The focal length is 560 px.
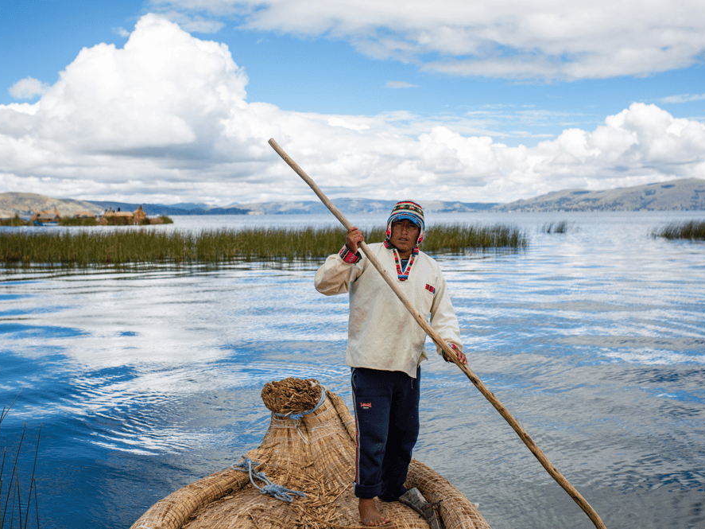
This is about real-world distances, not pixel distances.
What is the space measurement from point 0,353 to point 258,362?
421 cm

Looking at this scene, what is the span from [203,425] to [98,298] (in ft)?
30.1

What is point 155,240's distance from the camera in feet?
79.1

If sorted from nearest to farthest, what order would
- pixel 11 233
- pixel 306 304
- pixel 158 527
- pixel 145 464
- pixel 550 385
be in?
pixel 158 527, pixel 145 464, pixel 550 385, pixel 306 304, pixel 11 233

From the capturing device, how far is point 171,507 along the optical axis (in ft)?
9.92

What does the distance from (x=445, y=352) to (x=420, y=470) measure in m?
0.99

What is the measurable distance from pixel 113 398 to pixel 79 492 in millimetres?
2246

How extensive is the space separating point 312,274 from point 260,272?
229 cm

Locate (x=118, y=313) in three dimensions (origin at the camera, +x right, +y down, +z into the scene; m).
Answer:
(-4.98, 1.05, 11.81)

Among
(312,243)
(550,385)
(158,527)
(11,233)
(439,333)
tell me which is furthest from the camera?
(11,233)

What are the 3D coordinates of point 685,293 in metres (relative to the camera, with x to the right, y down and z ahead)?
(8.43, 0.73, 14.40)

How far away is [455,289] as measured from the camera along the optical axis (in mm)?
15045

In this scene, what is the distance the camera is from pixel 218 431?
578 cm

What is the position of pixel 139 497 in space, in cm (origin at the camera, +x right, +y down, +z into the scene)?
(-173, 189, 453)

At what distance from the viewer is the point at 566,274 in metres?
18.8

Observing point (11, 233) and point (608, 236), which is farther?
point (608, 236)

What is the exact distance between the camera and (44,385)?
724cm

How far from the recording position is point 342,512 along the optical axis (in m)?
3.50

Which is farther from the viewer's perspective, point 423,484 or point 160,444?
point 160,444

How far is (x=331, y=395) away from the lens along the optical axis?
454cm

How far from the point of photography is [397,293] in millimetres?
2998

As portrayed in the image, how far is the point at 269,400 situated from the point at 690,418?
464 cm

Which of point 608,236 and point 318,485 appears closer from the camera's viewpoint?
point 318,485
